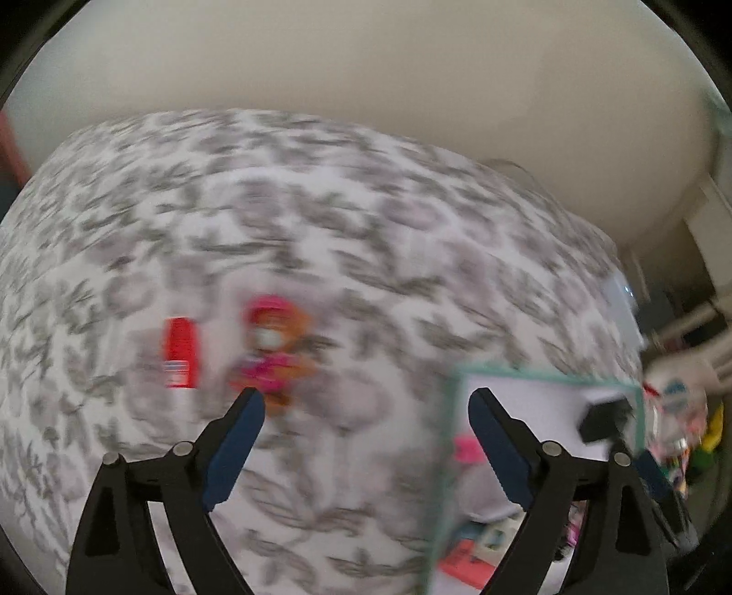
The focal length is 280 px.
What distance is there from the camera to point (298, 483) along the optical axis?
0.528 feet

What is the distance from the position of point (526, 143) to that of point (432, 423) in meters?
0.398

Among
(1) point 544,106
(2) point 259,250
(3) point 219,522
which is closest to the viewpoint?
(3) point 219,522

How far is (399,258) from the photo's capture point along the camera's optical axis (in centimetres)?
24.1

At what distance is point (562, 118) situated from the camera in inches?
9.81

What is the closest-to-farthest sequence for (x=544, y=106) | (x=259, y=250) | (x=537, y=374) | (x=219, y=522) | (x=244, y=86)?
(x=219, y=522) → (x=537, y=374) → (x=259, y=250) → (x=544, y=106) → (x=244, y=86)

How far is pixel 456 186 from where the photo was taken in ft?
0.979

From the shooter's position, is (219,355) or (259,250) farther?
(259,250)

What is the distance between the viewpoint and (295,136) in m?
0.292

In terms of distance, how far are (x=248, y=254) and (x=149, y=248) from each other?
0.108m

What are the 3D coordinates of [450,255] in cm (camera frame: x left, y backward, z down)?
(-8.0, -25.2, -5.5)

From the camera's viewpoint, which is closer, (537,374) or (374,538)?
(374,538)

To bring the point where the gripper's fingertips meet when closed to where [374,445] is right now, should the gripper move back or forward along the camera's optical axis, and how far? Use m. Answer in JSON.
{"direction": "forward", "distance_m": 0.049}

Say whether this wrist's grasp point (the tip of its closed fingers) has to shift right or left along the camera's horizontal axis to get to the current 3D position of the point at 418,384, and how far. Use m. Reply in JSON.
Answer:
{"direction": "right", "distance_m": 0.040}

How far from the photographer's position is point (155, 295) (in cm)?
19.0

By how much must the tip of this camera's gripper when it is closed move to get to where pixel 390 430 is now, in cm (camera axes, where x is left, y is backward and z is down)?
(-1.8, -5.5, 4.7)

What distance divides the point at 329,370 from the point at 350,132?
0.300 metres

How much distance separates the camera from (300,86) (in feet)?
0.979

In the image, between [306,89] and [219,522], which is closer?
[219,522]

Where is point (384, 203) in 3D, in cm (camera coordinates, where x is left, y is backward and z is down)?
(-2.0, -26.4, -11.1)

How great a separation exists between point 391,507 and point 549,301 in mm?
254

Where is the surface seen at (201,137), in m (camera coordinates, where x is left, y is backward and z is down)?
(0.219, -0.274, -0.237)

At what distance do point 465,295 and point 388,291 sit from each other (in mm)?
73

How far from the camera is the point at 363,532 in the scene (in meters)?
0.153

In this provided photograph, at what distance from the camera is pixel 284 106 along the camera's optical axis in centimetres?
32.7

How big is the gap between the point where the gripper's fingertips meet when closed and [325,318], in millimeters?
86

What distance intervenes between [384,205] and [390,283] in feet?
0.289
